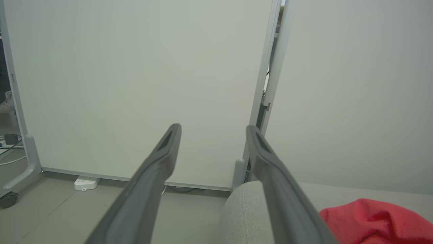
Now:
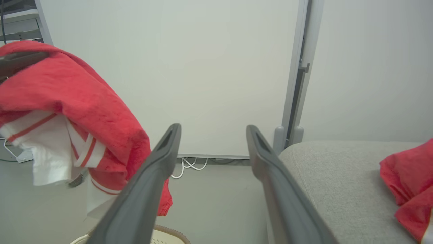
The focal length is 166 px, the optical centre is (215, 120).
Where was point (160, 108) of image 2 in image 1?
[119, 128]
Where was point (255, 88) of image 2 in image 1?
[219, 119]
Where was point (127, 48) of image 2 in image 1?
[91, 63]
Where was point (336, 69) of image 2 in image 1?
[293, 110]
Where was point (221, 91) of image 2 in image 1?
[186, 119]
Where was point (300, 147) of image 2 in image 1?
[251, 188]
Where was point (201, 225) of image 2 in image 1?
out of view
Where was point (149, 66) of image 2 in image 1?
[112, 85]
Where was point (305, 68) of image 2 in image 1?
[267, 106]
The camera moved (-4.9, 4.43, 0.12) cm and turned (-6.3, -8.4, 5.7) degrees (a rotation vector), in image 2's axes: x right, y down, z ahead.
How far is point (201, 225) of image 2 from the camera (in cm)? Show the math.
Match in image 1: out of view, so can't triangulate
Depth ≈ 58.7 cm
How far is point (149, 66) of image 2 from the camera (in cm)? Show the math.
Match in image 1: (112, 85)
Lens distortion: small
With the camera's turn undone = (112, 85) rotated by (6.3, 8.4, -5.7) degrees = (137, 78)
Parallax in x = 137 − 149 = -12 px
Pixels from centre = 137 − 215 = -78 px
Depth = (focal length × move right − pixels from centre × move ahead) ÷ parallax = (166 × (-4.9) − (-78) × 0.12) ÷ (-12) = (-813.4 − (-9.36)) ÷ (-12) = -804.04 ÷ (-12) = 67.0 cm
